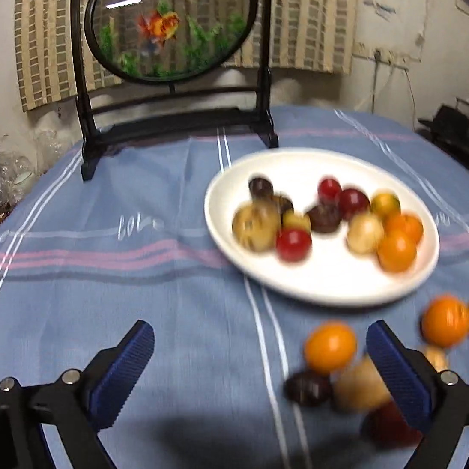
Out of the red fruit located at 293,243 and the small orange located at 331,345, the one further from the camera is the red fruit.
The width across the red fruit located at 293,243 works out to 3.1 centimeters.
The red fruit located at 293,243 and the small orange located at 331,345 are 9.6 centimeters apart.
